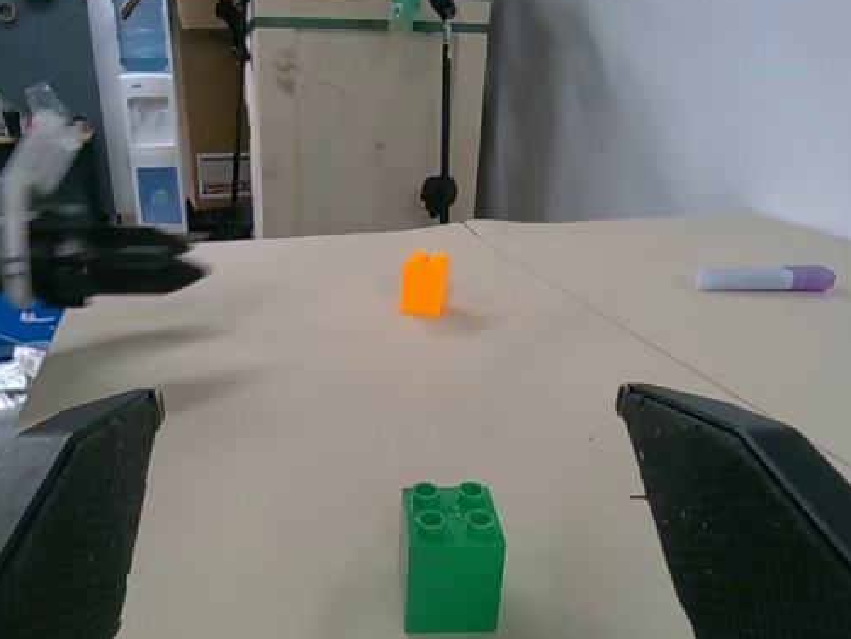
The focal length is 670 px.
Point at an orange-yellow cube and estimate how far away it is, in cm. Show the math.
Pixel: (427, 272)
Endpoints: (425, 252), (425, 315)
Size in the image = 315 - 252 = 63 px
Physical size ≈ 4.6 cm
Distance from the camera = focal length * physical size / size in the image = 670 * 4.6 / 63 = 48.9 cm
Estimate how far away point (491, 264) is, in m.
0.613
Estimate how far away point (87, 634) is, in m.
0.074
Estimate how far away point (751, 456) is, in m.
0.072
